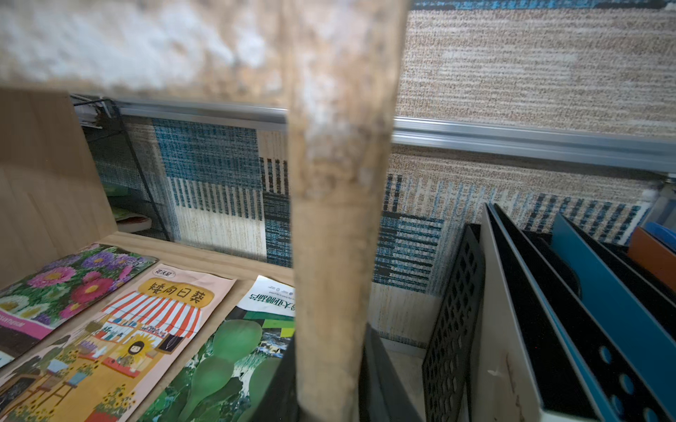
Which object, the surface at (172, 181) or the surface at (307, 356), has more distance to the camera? The more distant is the surface at (172, 181).
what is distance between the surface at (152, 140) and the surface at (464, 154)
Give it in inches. That's roughly 22.0 inches.
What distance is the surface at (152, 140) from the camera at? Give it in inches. Around 18.3 inches.
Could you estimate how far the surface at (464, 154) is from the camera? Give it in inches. Around 13.3 inches.
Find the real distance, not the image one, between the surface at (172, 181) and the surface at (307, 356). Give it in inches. Just about 21.8 inches.
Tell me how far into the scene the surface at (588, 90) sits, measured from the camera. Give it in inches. About 10.9 inches.
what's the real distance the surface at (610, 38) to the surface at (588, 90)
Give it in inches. Roughly 1.9 inches in a straight line.
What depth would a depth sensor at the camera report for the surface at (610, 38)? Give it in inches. 10.1 inches, roughly.
